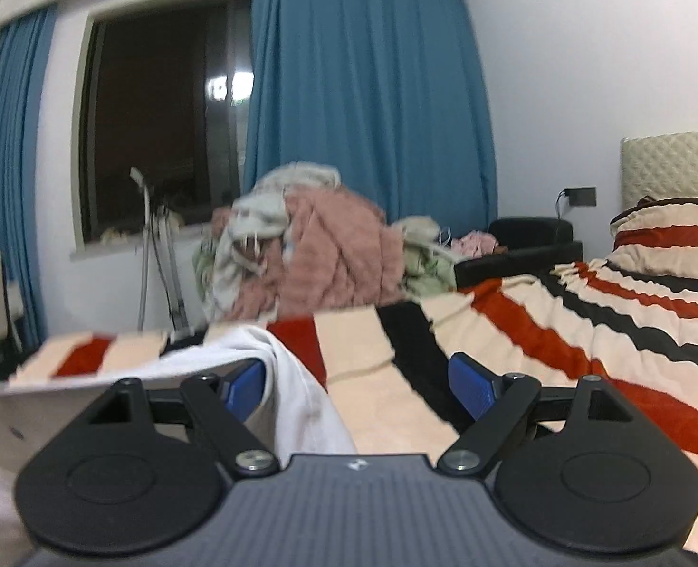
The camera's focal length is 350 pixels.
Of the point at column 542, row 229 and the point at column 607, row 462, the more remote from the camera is the point at column 542, row 229.
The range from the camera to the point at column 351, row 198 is 1.33 m.
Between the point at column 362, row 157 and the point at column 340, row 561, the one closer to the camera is the point at column 340, row 561.
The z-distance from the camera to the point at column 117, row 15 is 1.26 m.
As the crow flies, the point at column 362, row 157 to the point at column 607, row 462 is 1.72 m.
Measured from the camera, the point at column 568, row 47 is 1.10 m away.
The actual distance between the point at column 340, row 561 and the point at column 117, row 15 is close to 2.43 m.
